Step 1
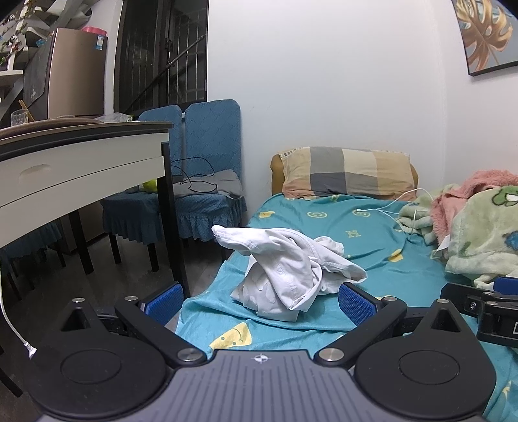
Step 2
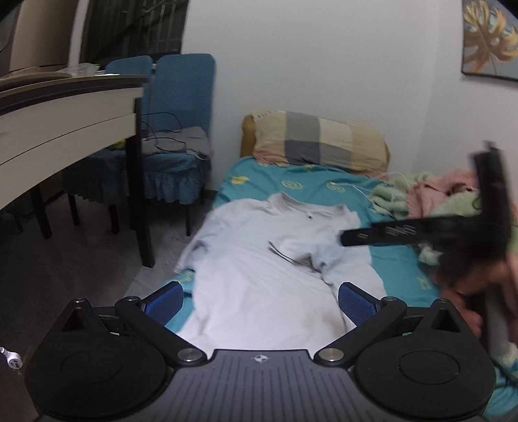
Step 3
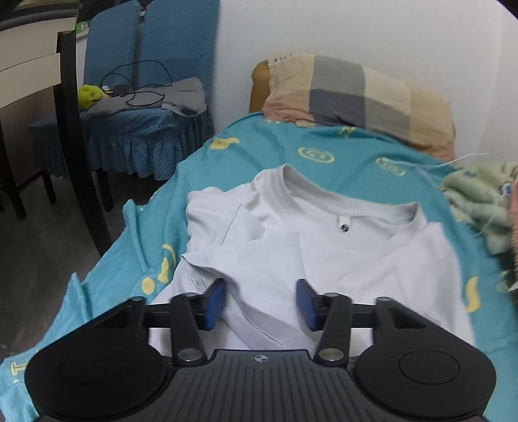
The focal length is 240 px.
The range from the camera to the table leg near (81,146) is 44.2 cm.
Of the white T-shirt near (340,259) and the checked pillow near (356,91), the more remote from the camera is the checked pillow.
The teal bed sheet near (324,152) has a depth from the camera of 46.8 cm.
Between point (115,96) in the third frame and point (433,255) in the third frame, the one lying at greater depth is point (115,96) in the third frame.
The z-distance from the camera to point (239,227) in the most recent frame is 21.2 cm.
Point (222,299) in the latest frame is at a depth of 12.9 cm.
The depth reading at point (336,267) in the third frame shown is 21.4 cm.
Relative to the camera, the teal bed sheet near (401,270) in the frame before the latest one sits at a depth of 53.0 cm.
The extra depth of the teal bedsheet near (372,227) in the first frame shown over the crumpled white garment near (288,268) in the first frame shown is 38.7 cm.
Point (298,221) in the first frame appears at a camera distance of 81.7 cm.
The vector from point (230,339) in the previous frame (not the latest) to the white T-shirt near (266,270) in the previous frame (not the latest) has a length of 16.1 cm.
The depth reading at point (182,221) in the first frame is 118.6 cm.
